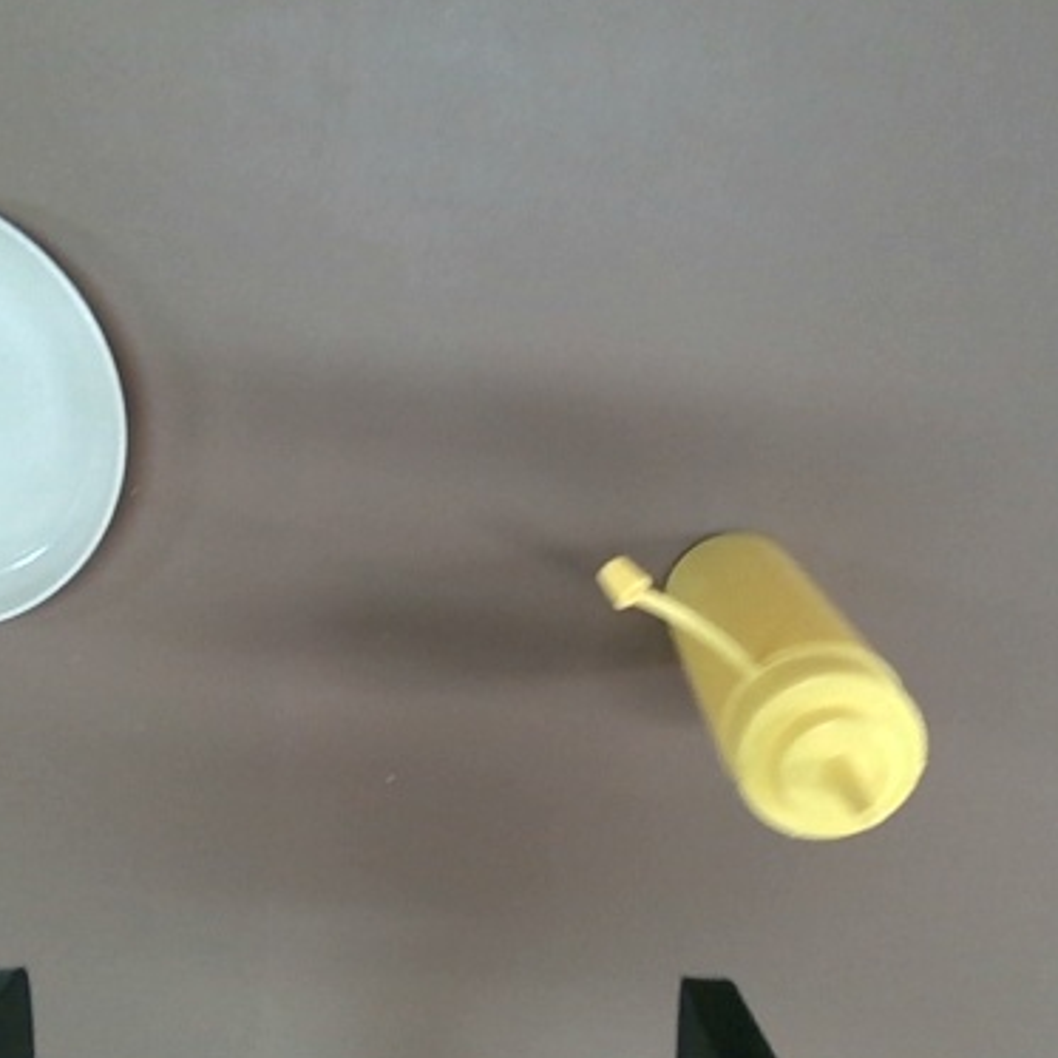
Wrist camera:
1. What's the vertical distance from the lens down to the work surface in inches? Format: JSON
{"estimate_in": 19.3}
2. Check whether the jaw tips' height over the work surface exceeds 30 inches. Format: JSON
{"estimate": false}
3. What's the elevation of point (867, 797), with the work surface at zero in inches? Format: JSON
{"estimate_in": 6.9}
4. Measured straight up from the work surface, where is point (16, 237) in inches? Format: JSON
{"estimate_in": 0.8}
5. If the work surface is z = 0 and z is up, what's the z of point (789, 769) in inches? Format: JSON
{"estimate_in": 6.7}
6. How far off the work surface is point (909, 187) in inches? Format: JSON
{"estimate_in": 0.0}
